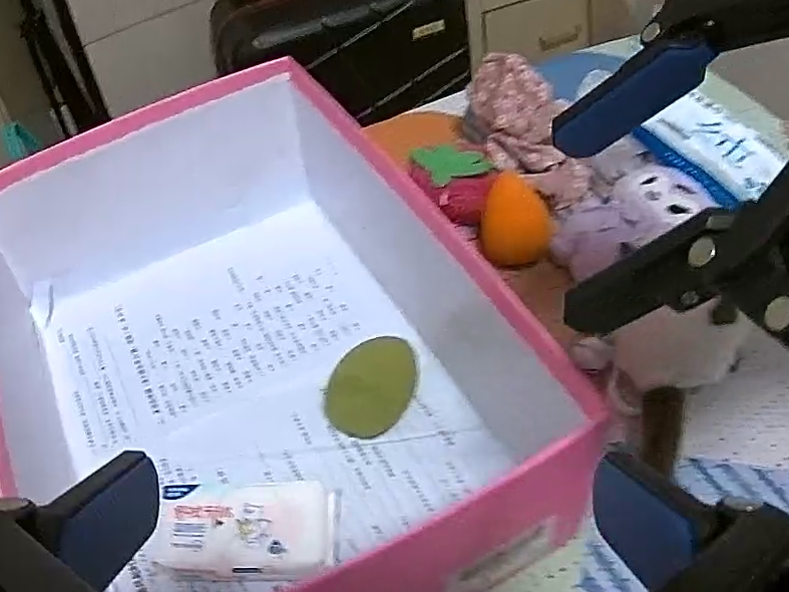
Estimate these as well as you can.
(1) From the camera, how far is the orange sponge near (513, 219)?
Solution: Around 420 mm.
(2) Tell me which of the pink box near (467, 551) and the tissue pack near (248, 531) sits nearer to the lens.
Solution: The pink box.
(3) Identify whichever of the purple plush near (631, 215) and the black suitcase near (338, 34) lies farther from the camera.
Solution: The black suitcase.
(4) For a two-finger grasp, how wide is the orange sponge near (513, 219)?
Solution: Around 44 mm.
(5) For my depth test, please say which of the green egg-shaped sponge near (373, 386) and the strawberry toy near (451, 176) is the farther object.
Solution: The strawberry toy.
